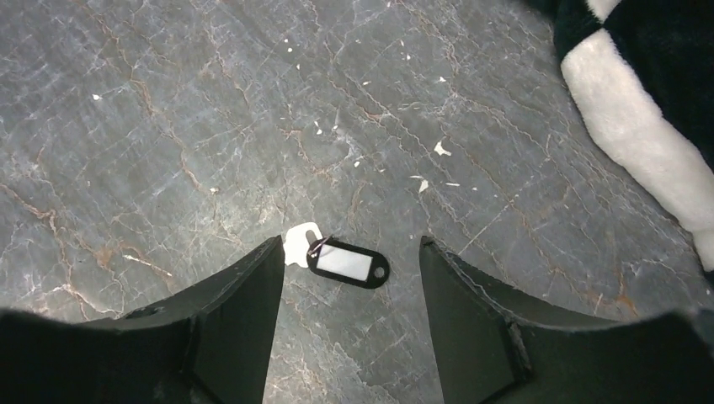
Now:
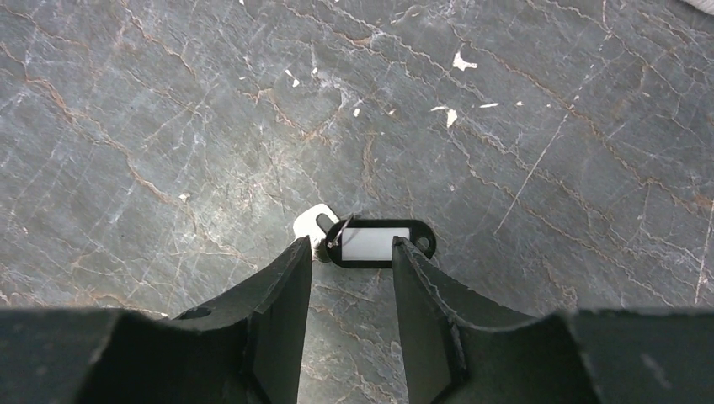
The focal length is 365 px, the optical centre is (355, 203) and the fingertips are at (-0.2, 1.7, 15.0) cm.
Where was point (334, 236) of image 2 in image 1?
[313, 248]
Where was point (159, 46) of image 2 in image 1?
[231, 81]
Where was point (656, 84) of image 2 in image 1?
[574, 201]
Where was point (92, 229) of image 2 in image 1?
[137, 195]
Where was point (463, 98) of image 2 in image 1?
[435, 174]
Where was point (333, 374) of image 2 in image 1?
[284, 356]
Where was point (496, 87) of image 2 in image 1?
[461, 173]
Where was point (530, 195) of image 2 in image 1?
[467, 257]
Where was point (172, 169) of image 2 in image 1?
[211, 168]
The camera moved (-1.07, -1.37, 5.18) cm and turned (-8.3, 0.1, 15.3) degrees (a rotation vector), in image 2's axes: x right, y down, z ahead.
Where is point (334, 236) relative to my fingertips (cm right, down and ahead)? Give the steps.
Same point in image 1: (313, 248)
Lens distortion: small
Corrected for the turn = (313, 248) rotated by (8.3, -0.1, -15.3) degrees = (319, 205)
Parallax in y = 205 - 236 = -31 px
Pixels from centre = 205 - 203 = 2 px
Depth = (focal length × move down - pixels from centre × move ahead) / parallax = (365 × (-1.37) - 2 × 5.18) / (-31) = (-500.05 - 10.36) / (-31) = -510.41 / (-31) = 16.5 cm
Right of the camera = (x - centre x) × depth / focal length = (334 - 355) × 16.5 / 365 = -0.9 cm
Down from the camera = (y - centre y) × depth / focal length = (236 - 203) × 16.5 / 365 = 1.5 cm
From the fingertips = (right, down, depth) - fingertips = (-0.9, 1.5, 16.5) - (-0.2, 1.7, 15.0) = (-0.7, -0.2, 1.5) cm
Would the fingertips close on that exact spot? maybe
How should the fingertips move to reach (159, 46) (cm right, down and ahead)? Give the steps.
Same point in image 1: (231, 81)
Lens distortion: small
Corrected for the turn = (231, 81) rotated by (8.3, -0.1, -15.3) degrees = (187, 60)
Parallax in x = 187 - 159 = 28 px
Pixels from centre = 187 - 355 = -168 px
Depth = (focal length × move right - pixels from centre × move ahead) / parallax = (365 × (-1.07) - (-168) × 5.18) / 28 = (-390.55 - (-870.24)) / 28 = 479.69 / 28 = 17.1 cm
Right of the camera = (x - centre x) × depth / focal length = (159 - 355) × 17.1 / 365 = -9.2 cm
Down from the camera = (y - centre y) × depth / focal length = (46 - 203) × 17.1 / 365 = -7.4 cm
From the fingertips = (right, down, depth) - fingertips = (-9.2, -7.4, 17.1) - (-0.2, 1.7, 15.0) = (-9.0, -9.1, 2.1) cm
Would the fingertips close on that exact spot? no
